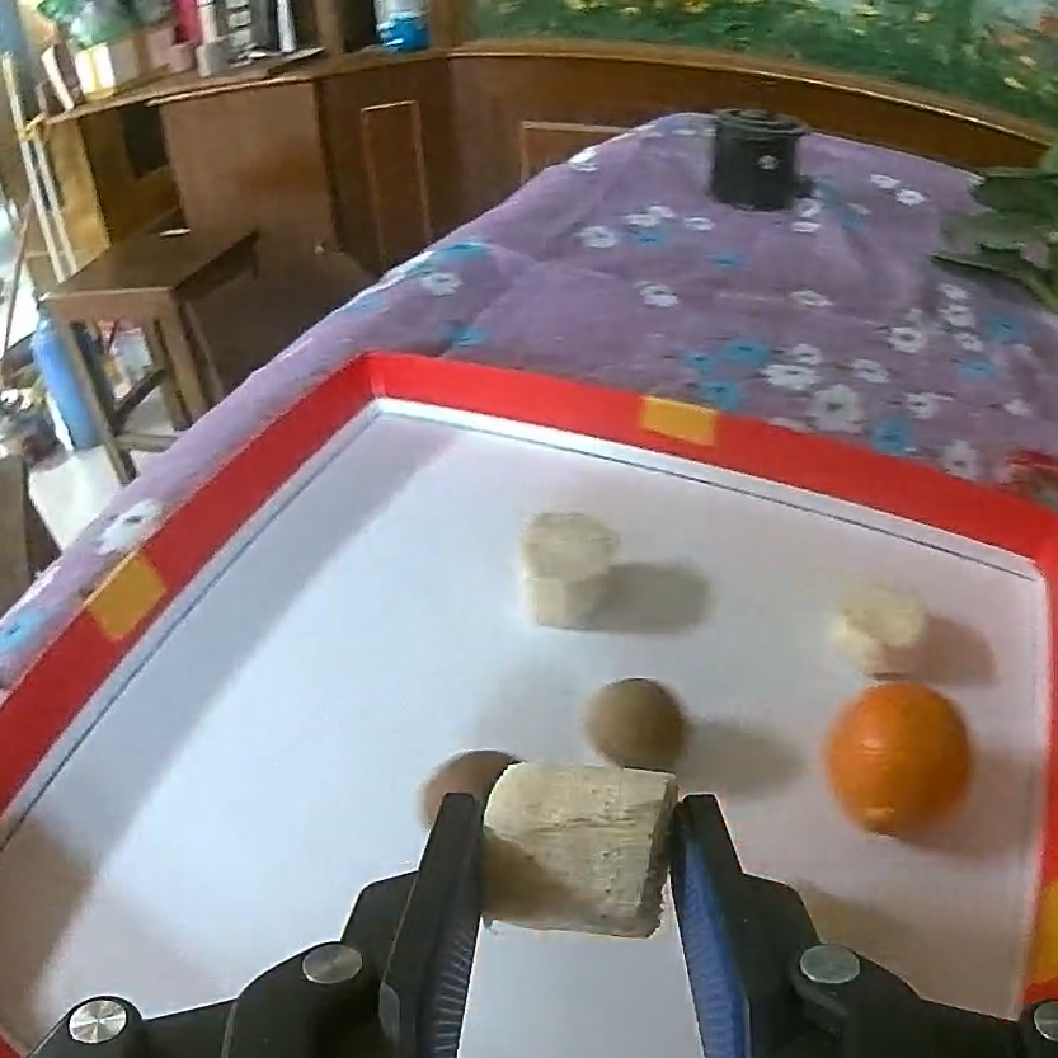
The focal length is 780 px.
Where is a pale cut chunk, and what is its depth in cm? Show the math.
Location: (573, 838)
Edges: (486, 838), (665, 856)
Size in pixels = √((665 - 486)² + (856 - 838)²) = 180 px
Physical size ≈ 2.6 cm
Distance from the camera = focal length × physical size / size in pixels = 780 × 2.6 / 180 = 11.3 cm
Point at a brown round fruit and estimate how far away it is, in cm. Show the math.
Location: (636, 724)
Edges: (583, 716), (688, 730)
Size in pixels = √((688 - 583)² + (730 - 716)²) = 106 px
Physical size ≈ 2.5 cm
Distance from the camera = focal length × physical size / size in pixels = 780 × 2.5 / 106 = 18.4 cm
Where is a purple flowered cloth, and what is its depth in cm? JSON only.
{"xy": [813, 316], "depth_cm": 36.1}
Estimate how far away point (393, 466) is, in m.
0.271
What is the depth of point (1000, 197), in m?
0.365
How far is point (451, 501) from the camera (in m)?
0.259
